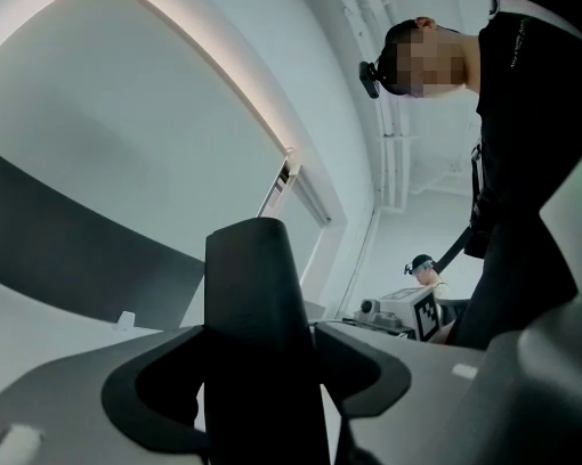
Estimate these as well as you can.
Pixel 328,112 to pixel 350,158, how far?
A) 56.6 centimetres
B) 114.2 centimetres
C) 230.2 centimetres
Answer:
A
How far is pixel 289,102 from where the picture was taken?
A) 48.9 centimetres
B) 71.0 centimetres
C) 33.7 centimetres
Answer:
B
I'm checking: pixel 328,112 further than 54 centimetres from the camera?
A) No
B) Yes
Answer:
B
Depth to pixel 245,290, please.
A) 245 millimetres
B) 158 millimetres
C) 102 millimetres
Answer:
C
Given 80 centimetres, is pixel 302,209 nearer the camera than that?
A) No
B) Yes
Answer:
A
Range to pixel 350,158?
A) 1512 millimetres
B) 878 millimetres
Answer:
A
